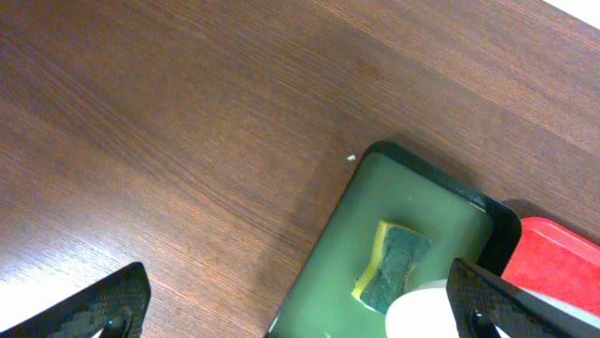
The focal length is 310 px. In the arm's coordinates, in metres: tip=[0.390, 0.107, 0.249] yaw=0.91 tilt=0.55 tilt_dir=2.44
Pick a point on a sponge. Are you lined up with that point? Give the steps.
Sponge: at (400, 247)
Where the gripper would land: (294, 218)
Offset right in the image ≈ 0.116 m
Offset up in the image ≈ -0.028 m
Image right, in the arm's axes = (cos(yaw), sin(yaw)) = (cos(0.91), sin(0.91)) = (0.614, 0.790)
Image up, in the arm's axes = (-sin(yaw), cos(yaw)) = (-0.790, 0.614)
Move = offset right × image right + offset up × image up = 0.116 × (0.614, 0.790) + (-0.028) × (-0.790, 0.614) = (0.093, 0.074) m
Goal = tip + move = (0.390, 0.107) + (0.093, 0.074) = (0.483, 0.181) m
Distance to move = √(0.093² + 0.074²) = 0.119 m
Lined up (within 0.02 m)? 0.119 ≥ 0.02, so no
